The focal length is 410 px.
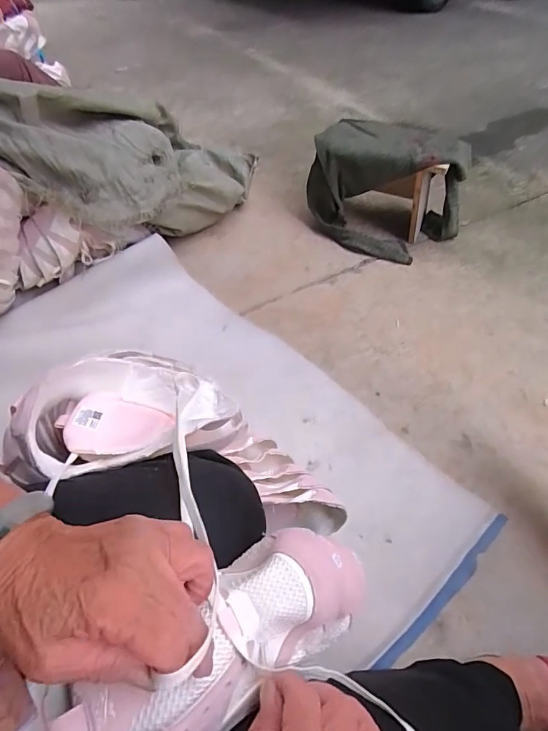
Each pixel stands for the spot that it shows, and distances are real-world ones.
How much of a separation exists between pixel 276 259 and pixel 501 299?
57.9 centimetres

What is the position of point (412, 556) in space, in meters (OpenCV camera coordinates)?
(0.216, 0.298, 0.638)

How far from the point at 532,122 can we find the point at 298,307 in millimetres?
1414

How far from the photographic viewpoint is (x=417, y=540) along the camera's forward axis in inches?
25.77

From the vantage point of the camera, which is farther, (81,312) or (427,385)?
(81,312)

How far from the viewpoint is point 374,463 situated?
739mm

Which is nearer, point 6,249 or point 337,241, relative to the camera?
point 6,249

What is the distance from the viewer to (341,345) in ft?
2.992

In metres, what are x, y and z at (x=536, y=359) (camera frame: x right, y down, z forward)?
(0.574, -0.014, 0.895)

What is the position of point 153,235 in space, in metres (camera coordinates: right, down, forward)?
(-0.315, -0.339, 1.067)

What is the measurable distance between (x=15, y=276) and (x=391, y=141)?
975 mm

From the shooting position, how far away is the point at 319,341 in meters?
0.930

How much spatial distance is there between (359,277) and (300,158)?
68.4 centimetres

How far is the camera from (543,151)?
1490 mm

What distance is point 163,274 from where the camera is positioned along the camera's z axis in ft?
3.416

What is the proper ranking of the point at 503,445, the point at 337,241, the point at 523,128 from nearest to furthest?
the point at 503,445, the point at 337,241, the point at 523,128

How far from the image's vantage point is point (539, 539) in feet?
2.184

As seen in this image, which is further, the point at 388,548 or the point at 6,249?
the point at 6,249

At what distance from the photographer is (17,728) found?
0.223 metres

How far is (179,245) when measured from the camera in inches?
45.85

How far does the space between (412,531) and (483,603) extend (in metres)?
0.137

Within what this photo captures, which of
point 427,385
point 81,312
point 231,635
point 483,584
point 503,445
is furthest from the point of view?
point 81,312

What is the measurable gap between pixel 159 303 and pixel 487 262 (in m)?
0.865
